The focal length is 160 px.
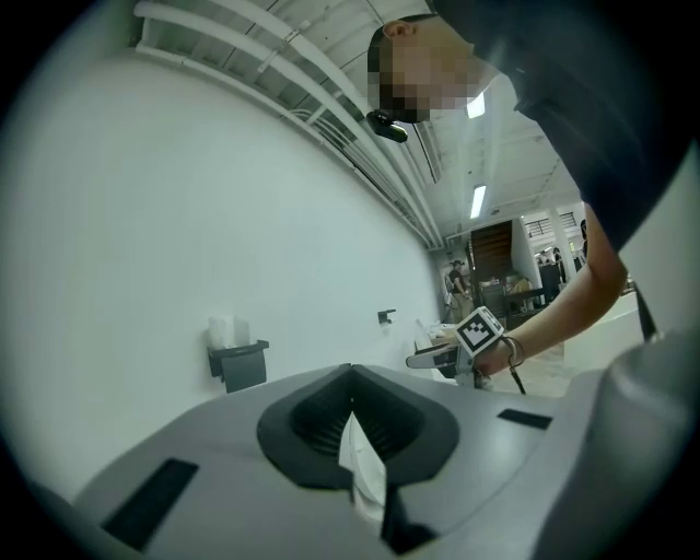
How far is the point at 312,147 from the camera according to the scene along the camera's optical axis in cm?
119.3

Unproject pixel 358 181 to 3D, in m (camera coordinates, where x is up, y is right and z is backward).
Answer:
(1.201, 0.124, -1.793)

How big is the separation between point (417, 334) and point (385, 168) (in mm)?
1821

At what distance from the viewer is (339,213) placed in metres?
1.26

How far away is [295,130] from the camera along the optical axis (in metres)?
1.06

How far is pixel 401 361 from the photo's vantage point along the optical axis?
1558 millimetres

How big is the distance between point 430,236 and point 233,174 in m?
4.34

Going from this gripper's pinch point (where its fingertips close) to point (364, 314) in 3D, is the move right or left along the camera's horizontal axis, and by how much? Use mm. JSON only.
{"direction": "right", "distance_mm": 118}

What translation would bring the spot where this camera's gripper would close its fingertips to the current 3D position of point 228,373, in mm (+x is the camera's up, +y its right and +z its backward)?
(-218, -359, -276)

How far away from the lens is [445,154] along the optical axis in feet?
6.09

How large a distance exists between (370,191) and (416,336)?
181.8 cm

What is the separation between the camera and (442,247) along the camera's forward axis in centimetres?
500.9

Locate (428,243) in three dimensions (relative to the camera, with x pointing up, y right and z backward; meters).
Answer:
(1.097, 2.310, -4.416)

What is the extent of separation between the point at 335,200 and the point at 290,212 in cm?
54.2

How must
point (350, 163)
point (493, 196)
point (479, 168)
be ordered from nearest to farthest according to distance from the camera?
point (350, 163) < point (479, 168) < point (493, 196)

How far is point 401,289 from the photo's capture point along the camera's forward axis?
2.03 m

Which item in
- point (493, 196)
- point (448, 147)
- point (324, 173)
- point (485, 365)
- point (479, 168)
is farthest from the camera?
point (493, 196)

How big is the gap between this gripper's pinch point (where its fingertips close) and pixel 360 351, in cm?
104.6

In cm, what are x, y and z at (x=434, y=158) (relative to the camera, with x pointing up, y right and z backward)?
(160.9, 113.1, -171.1)

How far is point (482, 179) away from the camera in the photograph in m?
2.28

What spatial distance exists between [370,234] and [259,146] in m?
1.21

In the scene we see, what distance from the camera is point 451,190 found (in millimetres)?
2628

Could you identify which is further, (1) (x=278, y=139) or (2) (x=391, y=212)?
(2) (x=391, y=212)

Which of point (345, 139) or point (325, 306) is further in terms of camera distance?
point (345, 139)

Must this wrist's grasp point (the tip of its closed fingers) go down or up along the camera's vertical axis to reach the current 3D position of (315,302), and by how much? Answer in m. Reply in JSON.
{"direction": "down", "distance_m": 0.058}

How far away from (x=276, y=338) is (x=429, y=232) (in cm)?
406.2

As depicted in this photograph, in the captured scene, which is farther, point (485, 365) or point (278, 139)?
point (278, 139)
